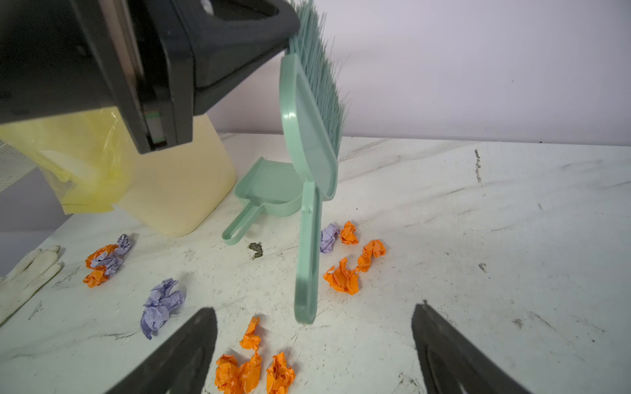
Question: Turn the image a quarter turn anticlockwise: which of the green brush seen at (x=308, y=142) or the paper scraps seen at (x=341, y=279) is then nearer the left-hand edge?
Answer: the green brush

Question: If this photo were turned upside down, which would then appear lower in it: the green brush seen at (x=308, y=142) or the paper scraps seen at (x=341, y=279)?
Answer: the green brush

